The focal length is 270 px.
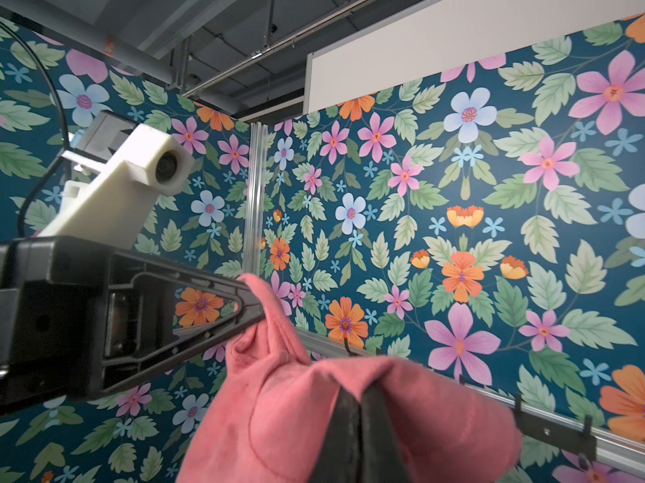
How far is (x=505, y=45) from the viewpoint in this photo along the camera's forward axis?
1.604 ft

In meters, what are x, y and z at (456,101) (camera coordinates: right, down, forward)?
(0.244, -0.238, 0.457)

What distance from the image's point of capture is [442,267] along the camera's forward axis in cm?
47.7

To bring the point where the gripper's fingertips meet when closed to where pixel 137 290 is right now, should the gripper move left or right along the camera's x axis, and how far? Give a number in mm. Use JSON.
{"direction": "left", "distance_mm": 106}

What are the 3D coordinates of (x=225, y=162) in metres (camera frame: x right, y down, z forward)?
(-0.263, -0.209, 0.794)

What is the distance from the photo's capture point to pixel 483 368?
0.434 metres

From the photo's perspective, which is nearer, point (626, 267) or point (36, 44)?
point (626, 267)

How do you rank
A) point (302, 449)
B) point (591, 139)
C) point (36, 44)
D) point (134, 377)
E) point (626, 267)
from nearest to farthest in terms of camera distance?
1. point (302, 449)
2. point (134, 377)
3. point (626, 267)
4. point (591, 139)
5. point (36, 44)

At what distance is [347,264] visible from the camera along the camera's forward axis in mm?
623

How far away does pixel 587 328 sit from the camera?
34.3 cm

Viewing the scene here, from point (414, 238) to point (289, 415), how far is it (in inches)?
18.25

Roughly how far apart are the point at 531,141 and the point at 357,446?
0.489 m

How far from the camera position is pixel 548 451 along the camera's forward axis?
0.376 metres

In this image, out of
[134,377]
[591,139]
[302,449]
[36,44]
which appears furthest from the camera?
[36,44]

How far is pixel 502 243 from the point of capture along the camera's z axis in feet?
1.349

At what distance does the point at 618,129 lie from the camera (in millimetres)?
317

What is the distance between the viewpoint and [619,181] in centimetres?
31.7

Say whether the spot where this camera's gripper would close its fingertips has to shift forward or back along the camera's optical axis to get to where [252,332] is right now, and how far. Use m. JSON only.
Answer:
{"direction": "forward", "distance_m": 0.066}

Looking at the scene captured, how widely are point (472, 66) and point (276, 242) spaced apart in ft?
1.966

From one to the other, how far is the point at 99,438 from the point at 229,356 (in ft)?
2.323

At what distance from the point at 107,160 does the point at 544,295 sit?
51.7cm

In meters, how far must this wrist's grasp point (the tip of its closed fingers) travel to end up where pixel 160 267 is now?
0.122

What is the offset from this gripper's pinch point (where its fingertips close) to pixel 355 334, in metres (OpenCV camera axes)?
(0.067, 0.146, 0.513)

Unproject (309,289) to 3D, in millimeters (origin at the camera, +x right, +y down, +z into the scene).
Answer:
(-26, 112, 701)

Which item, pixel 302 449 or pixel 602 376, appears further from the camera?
pixel 602 376

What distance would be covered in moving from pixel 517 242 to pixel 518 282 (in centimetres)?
6.0
